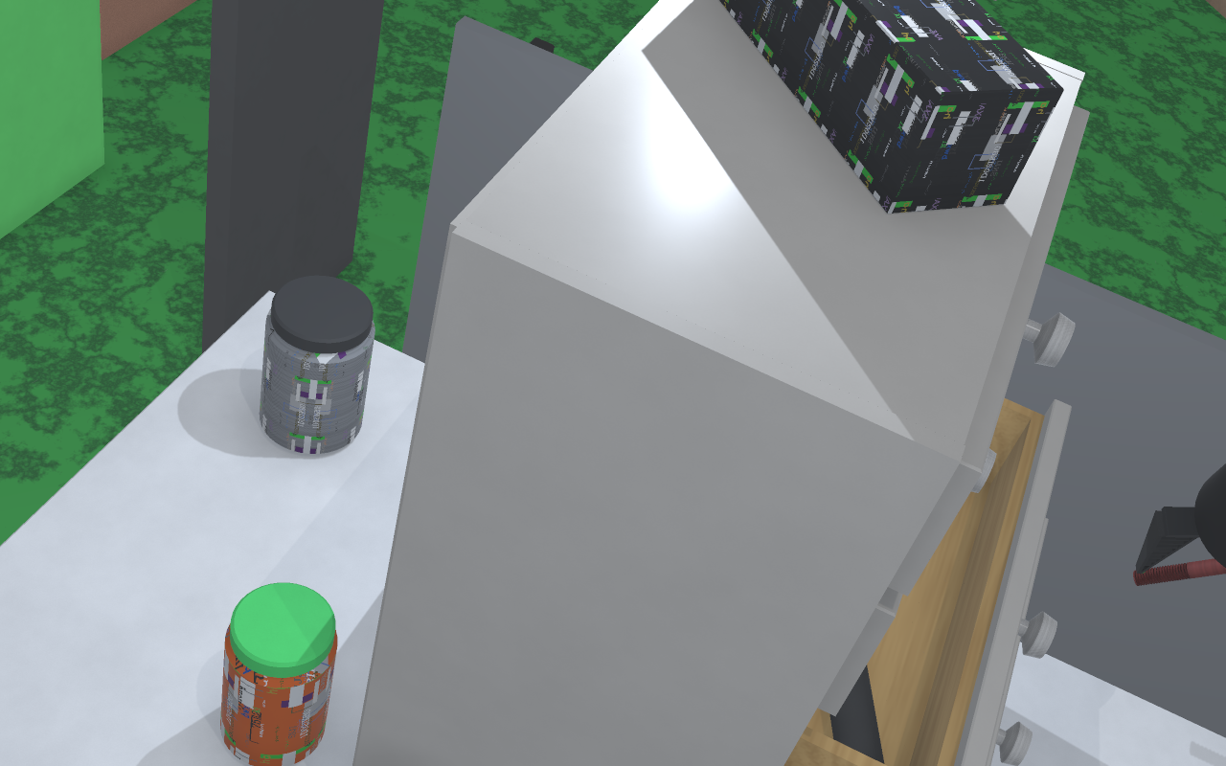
[request] Tell me the distance between the bolt at [1179, 572] and the jar at [316, 364].
[reply] 64.2 cm
[request] Estimate depth: the jar at [316, 364].
[reply] 103.6 cm
[request] I'm checking: the spot at pixel [455, 294] further than 100 cm from the camera?
[reply] No
[request] Please compare the spot at pixel [1082, 252] and the bolt at [1179, 572] and say which is nearer to the camera.
[reply] The bolt at [1179, 572]
[request] distance from camera to the spot at pixel [310, 413]?
[reply] 107.1 cm
